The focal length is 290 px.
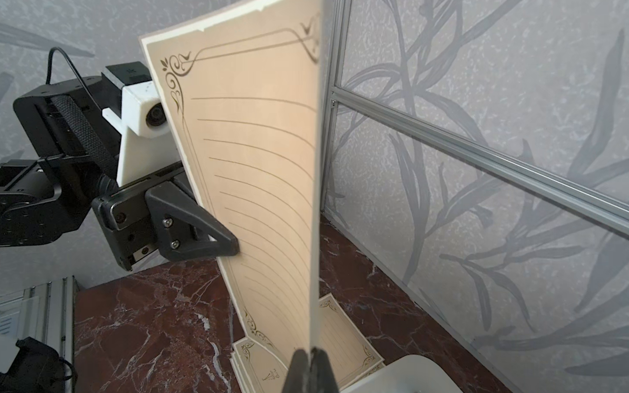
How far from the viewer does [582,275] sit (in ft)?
1.64

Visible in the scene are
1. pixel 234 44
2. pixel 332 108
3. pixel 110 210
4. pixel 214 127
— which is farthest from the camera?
pixel 332 108

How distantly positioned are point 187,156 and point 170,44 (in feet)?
0.22

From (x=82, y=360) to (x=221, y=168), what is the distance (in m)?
0.61

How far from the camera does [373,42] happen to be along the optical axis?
0.73 m

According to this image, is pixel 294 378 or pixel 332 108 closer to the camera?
pixel 294 378

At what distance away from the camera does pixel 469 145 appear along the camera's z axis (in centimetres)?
57.0

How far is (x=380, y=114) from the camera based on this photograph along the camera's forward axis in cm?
73.5

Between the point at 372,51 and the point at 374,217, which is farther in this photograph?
the point at 374,217

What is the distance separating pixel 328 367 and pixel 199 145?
15.0 cm

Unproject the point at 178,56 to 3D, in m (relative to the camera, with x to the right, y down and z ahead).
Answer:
(-0.075, -0.072, 0.158)

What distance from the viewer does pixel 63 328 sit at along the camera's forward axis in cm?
59.1

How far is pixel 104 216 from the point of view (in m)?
0.22

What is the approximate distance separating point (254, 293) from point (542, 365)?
2.093 ft

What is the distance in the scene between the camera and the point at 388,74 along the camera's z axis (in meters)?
0.72

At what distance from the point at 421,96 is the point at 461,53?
11.1 centimetres

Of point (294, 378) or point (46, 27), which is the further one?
point (46, 27)

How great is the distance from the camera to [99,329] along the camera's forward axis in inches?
23.66

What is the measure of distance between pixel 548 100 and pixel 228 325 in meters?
0.72

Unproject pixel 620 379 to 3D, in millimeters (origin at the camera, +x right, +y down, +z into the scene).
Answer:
(495, 276, 488)

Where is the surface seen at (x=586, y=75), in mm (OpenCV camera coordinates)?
(404, -168, 443)

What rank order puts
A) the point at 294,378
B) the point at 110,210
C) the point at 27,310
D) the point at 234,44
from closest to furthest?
the point at 294,378 → the point at 234,44 → the point at 110,210 → the point at 27,310

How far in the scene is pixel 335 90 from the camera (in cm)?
85.2
